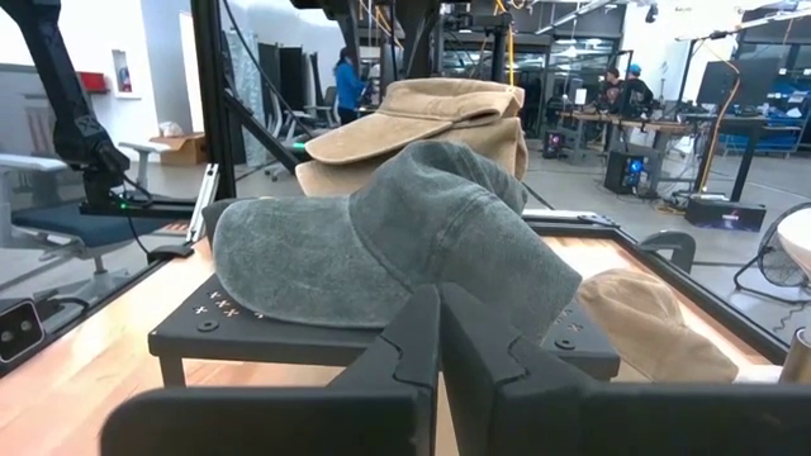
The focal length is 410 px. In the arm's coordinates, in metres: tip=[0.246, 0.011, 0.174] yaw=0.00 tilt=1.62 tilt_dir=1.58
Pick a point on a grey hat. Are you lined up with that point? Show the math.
Grey hat: pixel (325, 260)
Where the gripper would land if it went straight down: below the image
Error right in the image ≈ -0.049 m
Error up in the image ≈ 0.099 m
Image right, in the arm's axes = (cos(yaw), sin(yaw)) = (cos(0.00), sin(0.00)) = (1.000, 0.000)
Image up, in the arm's axes = (-sin(yaw), cos(yaw)) = (0.000, 1.000)
Move = error right × image right + error up × image up = -0.049 × (1.000, 0.000) + 0.099 × (0.000, 1.000) = (-0.049, 0.099) m
Target = tip + move = (0.246, 0.011) + (-0.049, 0.099) = (0.197, 0.110) m
Distance to move = √((-0.049)² + 0.099²) = 0.110 m
Lined up (within 0.02 m)? 0.110 ≥ 0.02, so no
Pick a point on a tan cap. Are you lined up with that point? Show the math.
Tan cap: pixel (494, 139)
Where the gripper would land if it went straight down: below the image
Error right in the image ≈ 0.053 m
Error up in the image ≈ 0.201 m
Image right, in the arm's axes = (cos(yaw), sin(yaw)) = (cos(0.00), sin(0.00)) = (1.000, 0.000)
Image up, in the arm's axes = (-sin(yaw), cos(yaw)) = (0.000, 1.000)
Move = error right × image right + error up × image up = 0.053 × (1.000, 0.000) + 0.201 × (0.000, 1.000) = (0.053, 0.201) m
Target = tip + move = (0.246, 0.011) + (0.053, 0.201) = (0.299, 0.212) m
Distance to move = √(0.053² + 0.201²) = 0.208 m
Lined up (within 0.02 m)? 0.208 ≥ 0.02, so no
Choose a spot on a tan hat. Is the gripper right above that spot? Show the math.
Tan hat: pixel (629, 302)
Where the gripper would land if it went straight down: below the image
Error right in the image ≈ 0.213 m
Error up in the image ≈ 0.257 m
Image right, in the arm's axes = (cos(yaw), sin(yaw)) = (cos(0.00), sin(0.00)) = (1.000, 0.000)
Image up, in the arm's axes = (-sin(yaw), cos(yaw)) = (0.000, 1.000)
Move = error right × image right + error up × image up = 0.213 × (1.000, 0.000) + 0.257 × (0.000, 1.000) = (0.213, 0.257) m
Target = tip + move = (0.246, 0.011) + (0.213, 0.257) = (0.459, 0.268) m
Distance to move = √(0.213² + 0.257²) = 0.334 m
Lined up (within 0.02 m)? 0.334 ≥ 0.02, so no
